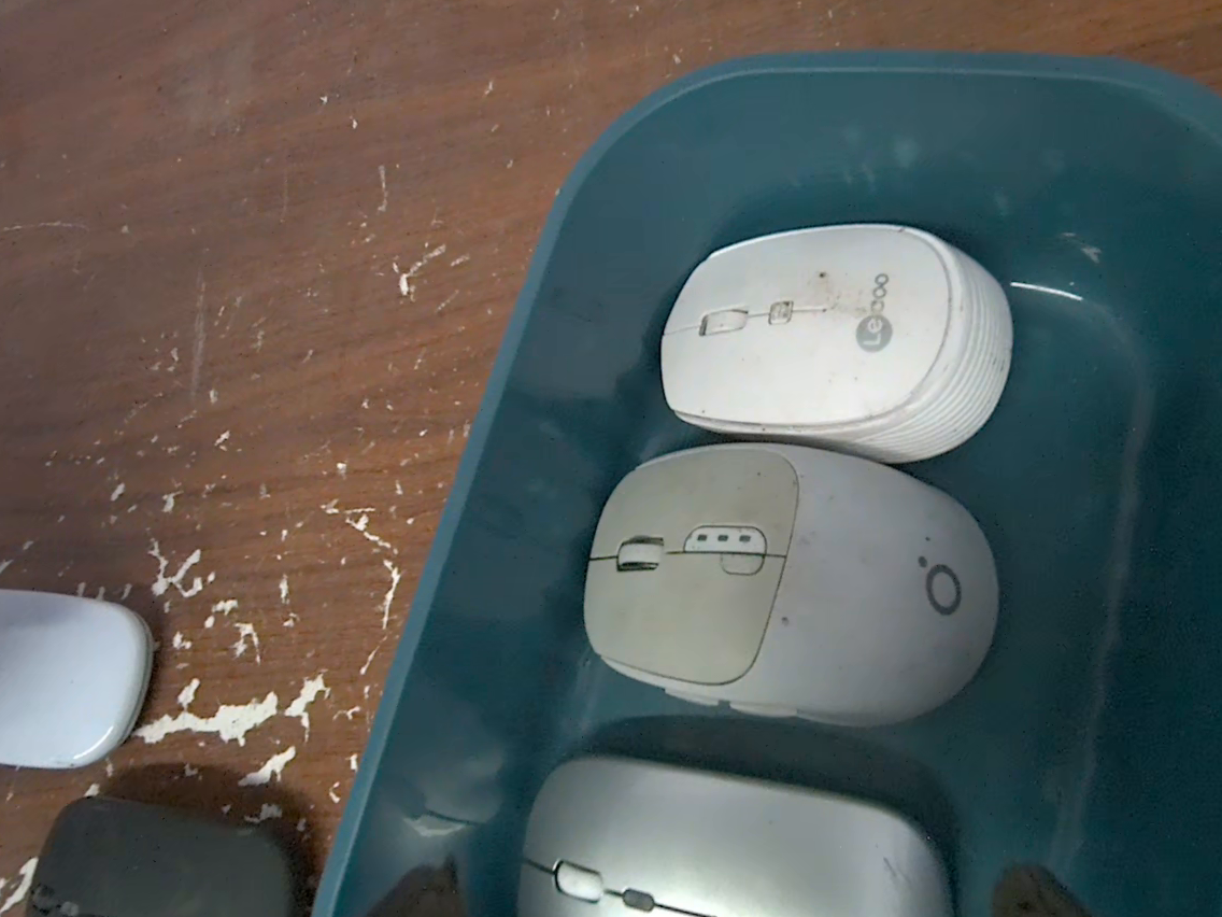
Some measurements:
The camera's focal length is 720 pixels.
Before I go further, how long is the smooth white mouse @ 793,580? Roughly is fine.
11cm
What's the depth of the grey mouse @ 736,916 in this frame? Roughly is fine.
16cm
